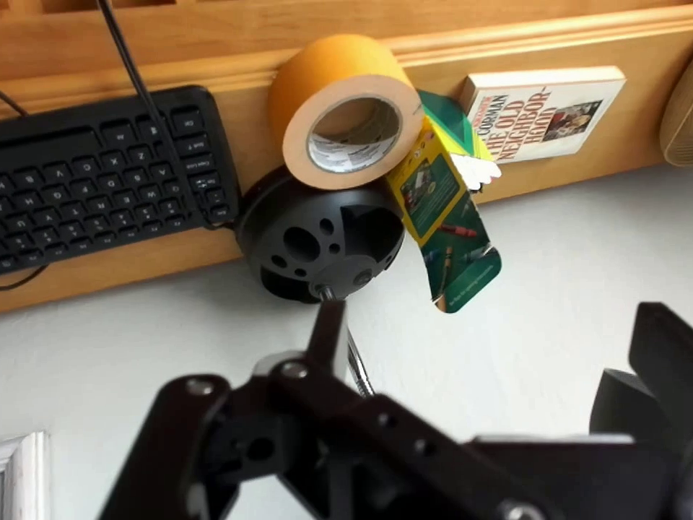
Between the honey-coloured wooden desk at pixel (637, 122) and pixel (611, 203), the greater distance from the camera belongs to pixel (611, 203).
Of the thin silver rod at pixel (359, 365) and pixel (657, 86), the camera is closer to the thin silver rod at pixel (359, 365).
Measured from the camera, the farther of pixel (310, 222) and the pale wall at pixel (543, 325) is the pale wall at pixel (543, 325).
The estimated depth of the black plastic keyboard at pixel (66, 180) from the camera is forty-one centimetres.
